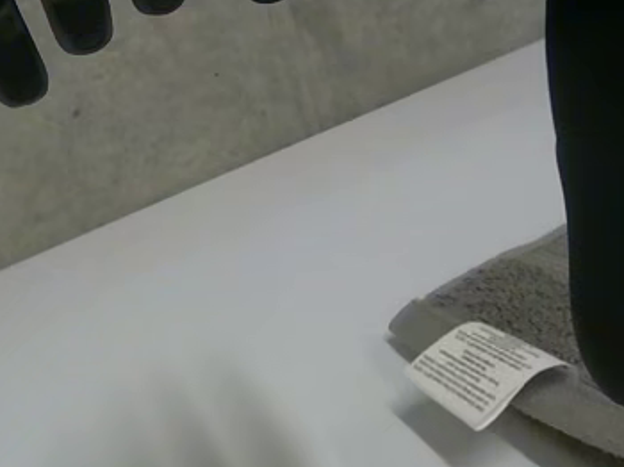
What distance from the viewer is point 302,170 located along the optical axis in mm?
605

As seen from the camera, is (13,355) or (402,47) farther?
(402,47)

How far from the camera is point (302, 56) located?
2.236ft

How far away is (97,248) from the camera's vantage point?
58.4 centimetres

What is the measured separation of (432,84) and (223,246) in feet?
1.158

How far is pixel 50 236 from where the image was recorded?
2.049 ft

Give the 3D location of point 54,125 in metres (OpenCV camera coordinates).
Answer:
(-0.223, -0.093, 0.605)

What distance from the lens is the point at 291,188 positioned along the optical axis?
22.34 inches

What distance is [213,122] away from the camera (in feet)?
2.170

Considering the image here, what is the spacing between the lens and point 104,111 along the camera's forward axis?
620mm

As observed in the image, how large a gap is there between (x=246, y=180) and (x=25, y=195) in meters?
0.194

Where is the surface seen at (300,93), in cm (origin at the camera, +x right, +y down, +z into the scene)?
(-1.2, -13.6, 69.0)

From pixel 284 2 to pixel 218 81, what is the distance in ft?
0.315

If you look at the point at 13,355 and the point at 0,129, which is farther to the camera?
the point at 0,129

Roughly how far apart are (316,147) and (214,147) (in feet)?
0.318

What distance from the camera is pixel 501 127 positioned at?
0.547 m

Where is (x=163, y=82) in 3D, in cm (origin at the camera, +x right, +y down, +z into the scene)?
(-13.4, -13.5, 63.4)

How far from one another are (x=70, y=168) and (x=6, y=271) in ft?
0.349

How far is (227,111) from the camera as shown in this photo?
2.179 ft

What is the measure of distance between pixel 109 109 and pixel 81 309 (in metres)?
0.221
